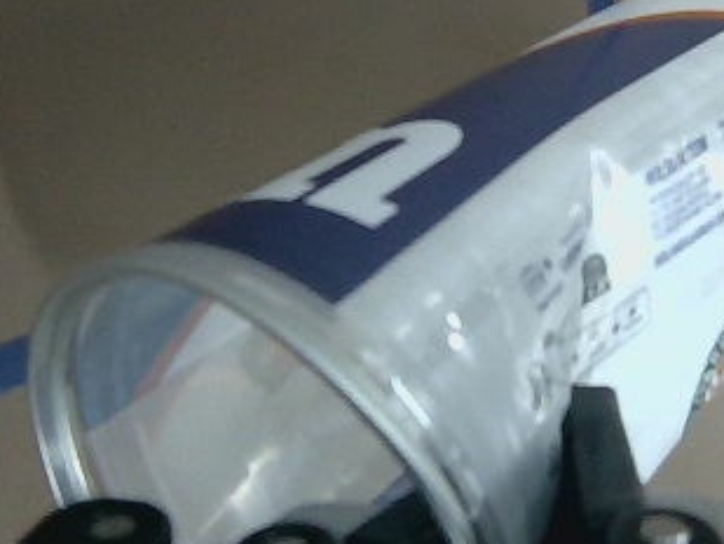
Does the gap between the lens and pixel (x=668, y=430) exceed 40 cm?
No
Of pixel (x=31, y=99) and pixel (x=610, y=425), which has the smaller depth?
Pixel (x=610, y=425)
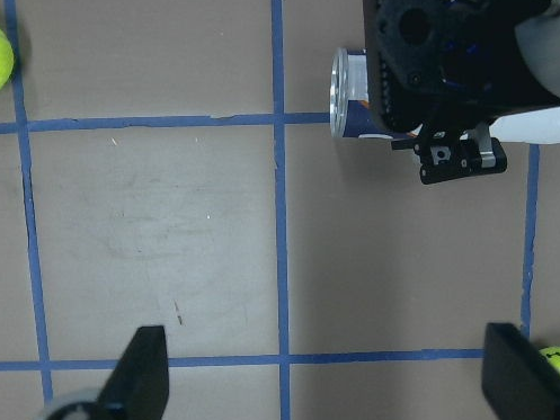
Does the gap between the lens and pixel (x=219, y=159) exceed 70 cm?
No
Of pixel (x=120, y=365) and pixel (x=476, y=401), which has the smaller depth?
Pixel (x=120, y=365)
